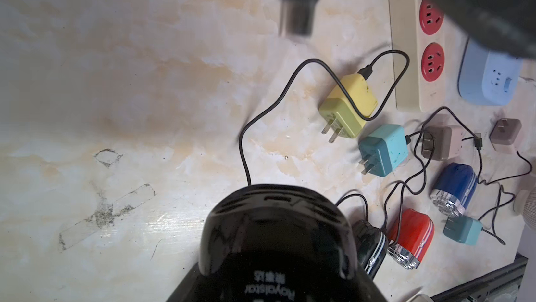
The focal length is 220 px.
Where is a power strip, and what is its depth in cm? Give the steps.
Location: (416, 20)
Endpoints: (392, 41), (443, 38)
Size in the image = sqrt((443 - 392)^2 + (41 - 38)^2) = 51 px
Actual size ≈ 5.3 cm
Distance = focal length * actual size / size in the image = 220 * 5.3 / 51 = 22.9 cm
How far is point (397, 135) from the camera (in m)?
0.238
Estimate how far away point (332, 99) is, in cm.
20.6
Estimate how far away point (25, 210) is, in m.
0.140
